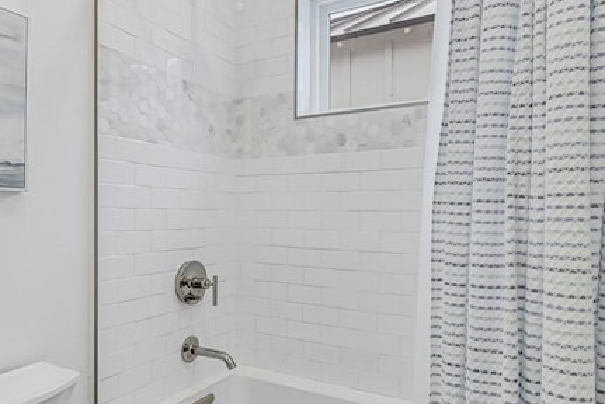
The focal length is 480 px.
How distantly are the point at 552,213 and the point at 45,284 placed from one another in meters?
1.18

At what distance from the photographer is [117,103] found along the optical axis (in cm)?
146

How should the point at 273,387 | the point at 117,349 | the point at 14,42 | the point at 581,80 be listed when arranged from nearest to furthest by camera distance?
the point at 581,80 → the point at 14,42 → the point at 117,349 → the point at 273,387

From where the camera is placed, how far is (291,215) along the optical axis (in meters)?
1.95

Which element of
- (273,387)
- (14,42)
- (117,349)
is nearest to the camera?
(14,42)

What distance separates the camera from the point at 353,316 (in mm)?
1837

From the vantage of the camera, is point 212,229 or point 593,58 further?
point 212,229

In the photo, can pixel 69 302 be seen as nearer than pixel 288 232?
Yes

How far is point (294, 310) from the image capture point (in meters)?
1.94

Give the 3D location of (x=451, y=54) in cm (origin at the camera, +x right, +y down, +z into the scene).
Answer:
(29, -29, 99)

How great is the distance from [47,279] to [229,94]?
3.62 feet

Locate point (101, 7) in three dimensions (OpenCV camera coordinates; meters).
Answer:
(-0.61, -0.59, 1.41)

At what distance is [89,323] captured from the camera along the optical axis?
1.36 m

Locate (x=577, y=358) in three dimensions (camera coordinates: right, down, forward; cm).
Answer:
(44, 25, 82)

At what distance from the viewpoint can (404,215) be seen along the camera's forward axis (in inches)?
69.2

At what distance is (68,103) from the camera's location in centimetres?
130

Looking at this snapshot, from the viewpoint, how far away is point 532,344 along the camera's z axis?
34.8 inches

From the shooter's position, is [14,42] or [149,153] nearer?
[14,42]

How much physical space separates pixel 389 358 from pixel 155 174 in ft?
3.52

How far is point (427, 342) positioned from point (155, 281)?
97 centimetres

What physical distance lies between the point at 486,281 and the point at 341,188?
98 cm

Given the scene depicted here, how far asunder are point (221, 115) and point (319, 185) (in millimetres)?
502

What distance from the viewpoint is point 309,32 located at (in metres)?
2.03
